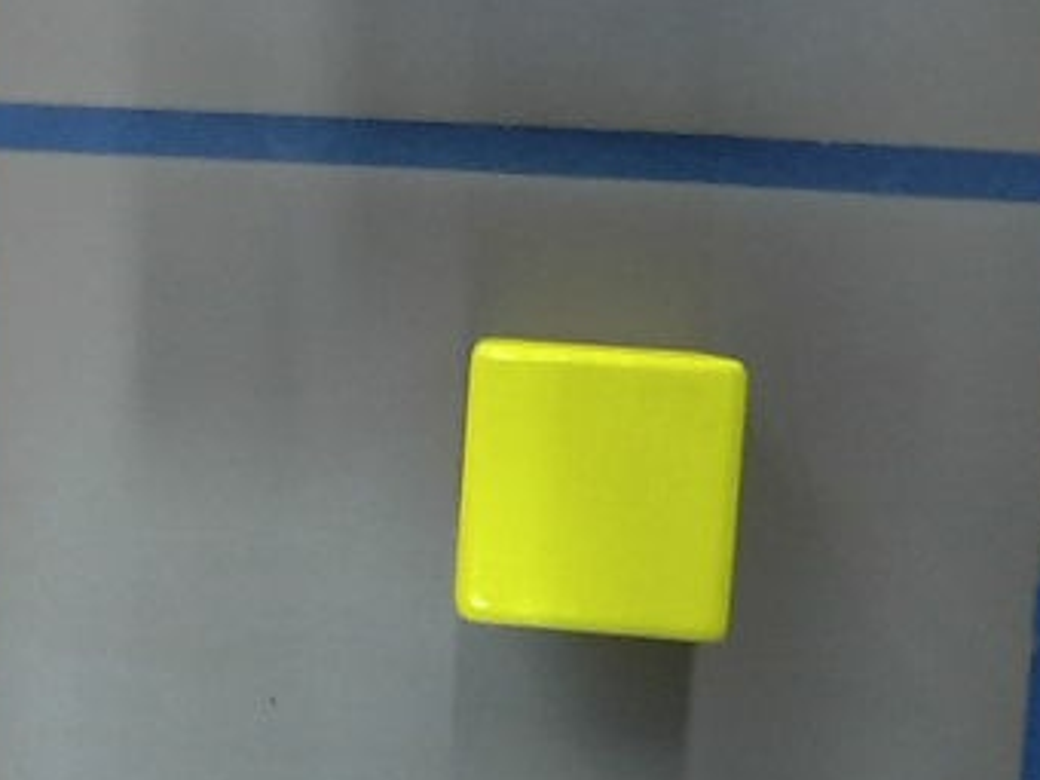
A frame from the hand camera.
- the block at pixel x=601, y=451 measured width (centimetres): 4.8
